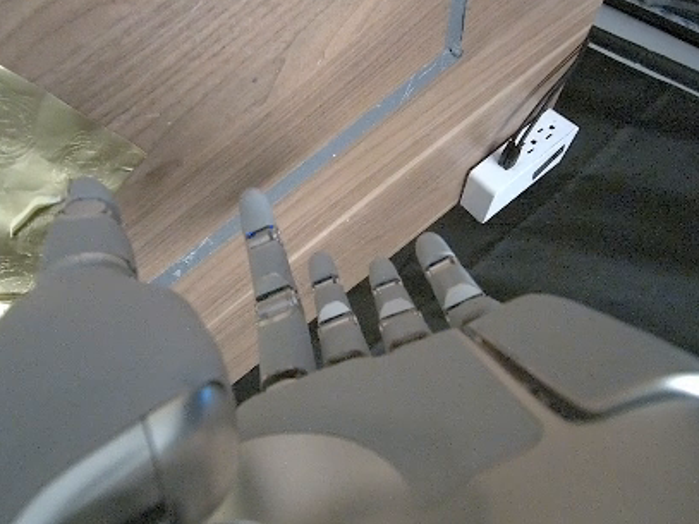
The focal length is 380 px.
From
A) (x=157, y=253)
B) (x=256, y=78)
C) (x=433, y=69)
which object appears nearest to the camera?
(x=256, y=78)

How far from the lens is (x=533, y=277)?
0.567m

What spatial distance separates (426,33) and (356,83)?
0.216 feet

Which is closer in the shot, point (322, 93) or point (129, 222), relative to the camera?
point (129, 222)

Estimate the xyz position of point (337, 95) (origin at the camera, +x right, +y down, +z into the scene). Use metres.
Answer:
(-0.011, -0.110, 0.277)

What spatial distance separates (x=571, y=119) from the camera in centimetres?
62.1

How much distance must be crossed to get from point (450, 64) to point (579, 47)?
0.250 meters

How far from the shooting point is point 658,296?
523 mm

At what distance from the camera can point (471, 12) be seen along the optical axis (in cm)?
31.9

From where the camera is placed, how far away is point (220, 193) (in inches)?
10.26

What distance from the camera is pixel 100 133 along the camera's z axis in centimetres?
17.8

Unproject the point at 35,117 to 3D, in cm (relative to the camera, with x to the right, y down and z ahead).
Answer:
(-14.2, -6.0, 15.4)

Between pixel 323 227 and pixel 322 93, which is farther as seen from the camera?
pixel 323 227

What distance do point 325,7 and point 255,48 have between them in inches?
1.91

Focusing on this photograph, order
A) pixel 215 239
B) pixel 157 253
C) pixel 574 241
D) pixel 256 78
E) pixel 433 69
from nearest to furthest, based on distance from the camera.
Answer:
pixel 256 78 → pixel 157 253 → pixel 215 239 → pixel 433 69 → pixel 574 241

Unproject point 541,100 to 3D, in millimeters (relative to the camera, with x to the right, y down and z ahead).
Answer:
(221, -175, 494)

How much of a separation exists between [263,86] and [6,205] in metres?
0.151

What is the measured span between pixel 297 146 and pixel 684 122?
1.861 feet

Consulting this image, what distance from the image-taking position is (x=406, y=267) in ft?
2.004

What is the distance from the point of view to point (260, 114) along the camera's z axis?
241 millimetres

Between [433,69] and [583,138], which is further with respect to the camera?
[583,138]

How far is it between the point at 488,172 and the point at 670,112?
0.268m

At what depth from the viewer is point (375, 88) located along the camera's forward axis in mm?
300
